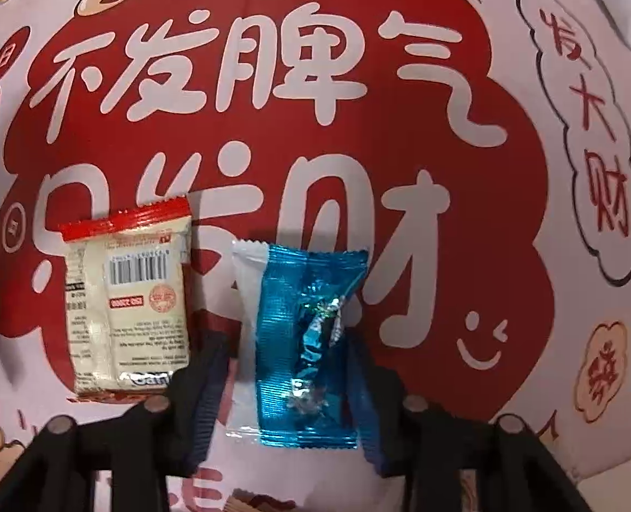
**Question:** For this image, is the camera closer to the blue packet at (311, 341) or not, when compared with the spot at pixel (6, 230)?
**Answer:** Yes

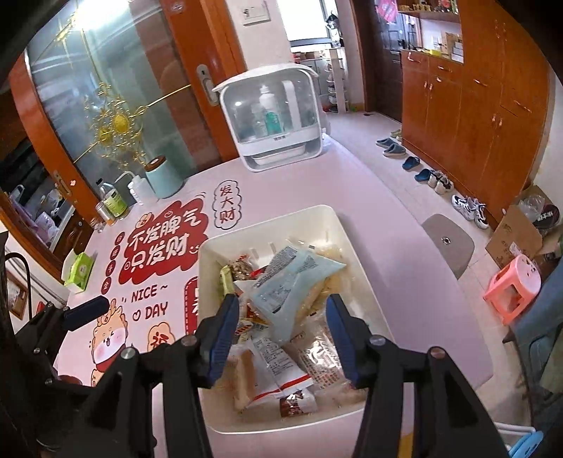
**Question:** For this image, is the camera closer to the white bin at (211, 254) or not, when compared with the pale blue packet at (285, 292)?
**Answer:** No

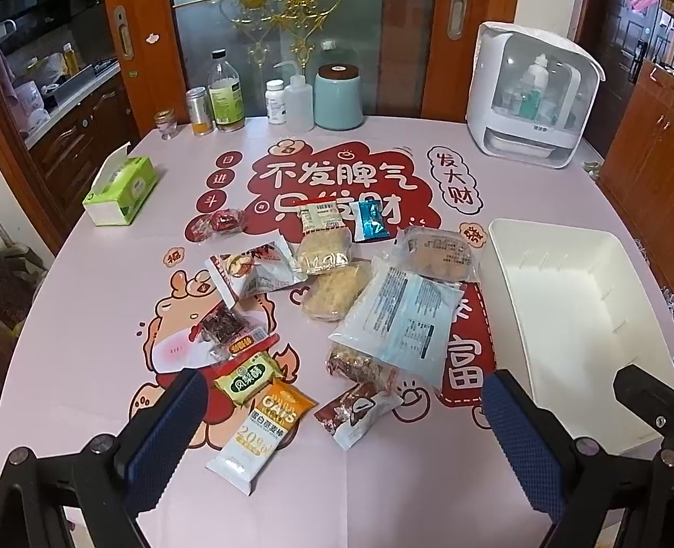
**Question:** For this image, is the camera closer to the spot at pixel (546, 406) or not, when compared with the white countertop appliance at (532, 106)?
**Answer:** Yes

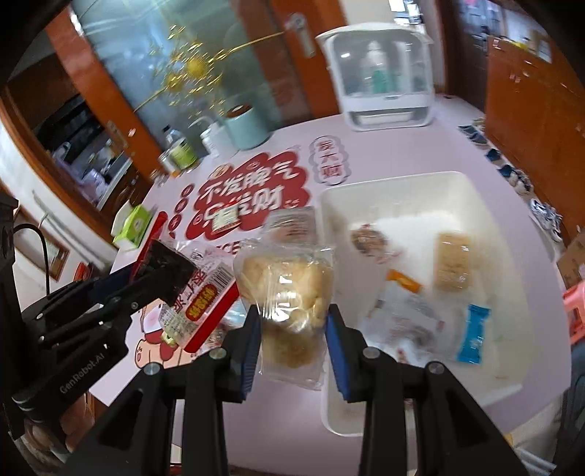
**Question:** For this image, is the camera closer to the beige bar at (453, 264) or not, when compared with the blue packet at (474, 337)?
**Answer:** No

